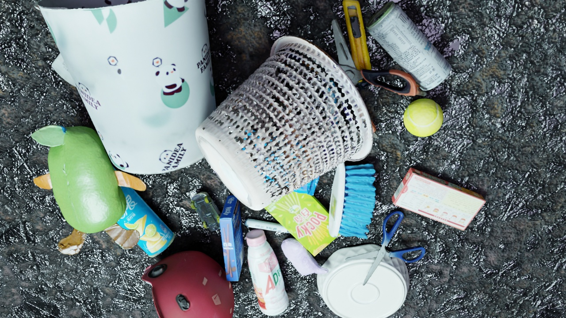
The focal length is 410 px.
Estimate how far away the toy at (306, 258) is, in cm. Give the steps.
Edge pixels: (285, 239), (321, 273)
Real size across the view: about 10.6 cm
Size in the image = sqrt((321 - 285)^2 + (273 - 239)^2) = 50 px
Distance = focal length * real size / size in the image = 410 * 10.6 / 50 = 86.9 cm
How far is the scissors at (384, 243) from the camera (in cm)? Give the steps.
Edge pixels: (362, 284), (423, 247)
Real size across the view: about 14.4 cm
Size in the image = sqrt((423 - 362)^2 + (284 - 247)^2) = 71 px
Distance = focal length * real size / size in the image = 410 * 14.4 / 71 = 83.2 cm
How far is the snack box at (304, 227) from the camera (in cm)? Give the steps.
Edge pixels: (282, 196), (330, 243)
Real size across the view: about 13.4 cm
Size in the image = sqrt((330 - 282)^2 + (243 - 196)^2) = 67 px
Distance = focal length * real size / size in the image = 410 * 13.4 / 67 = 82.0 cm
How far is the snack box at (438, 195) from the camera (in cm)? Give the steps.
Edge pixels: (399, 184), (476, 214)
Real size across the view: about 16.0 cm
Size in the image = sqrt((476 - 399)^2 + (214 - 184)^2) = 83 px
Distance = focal length * real size / size in the image = 410 * 16.0 / 83 = 79.0 cm
